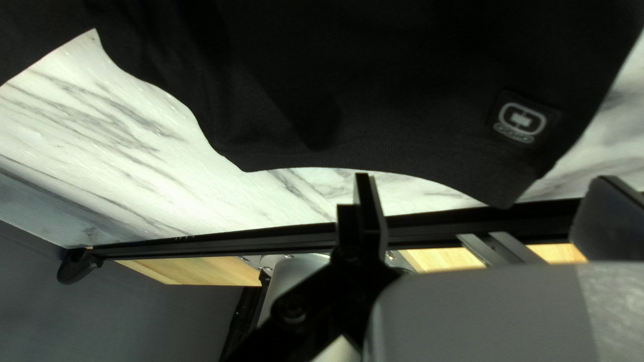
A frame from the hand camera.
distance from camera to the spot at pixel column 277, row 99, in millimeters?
156 mm
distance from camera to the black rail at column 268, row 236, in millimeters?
313 mm
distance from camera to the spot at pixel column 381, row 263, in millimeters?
100 mm
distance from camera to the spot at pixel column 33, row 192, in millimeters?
351 mm
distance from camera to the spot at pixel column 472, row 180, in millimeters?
175 mm
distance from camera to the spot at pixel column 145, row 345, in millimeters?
614 mm
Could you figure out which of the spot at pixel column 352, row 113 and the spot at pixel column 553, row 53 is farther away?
the spot at pixel column 352, row 113
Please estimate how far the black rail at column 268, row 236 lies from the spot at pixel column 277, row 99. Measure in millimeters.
178 mm
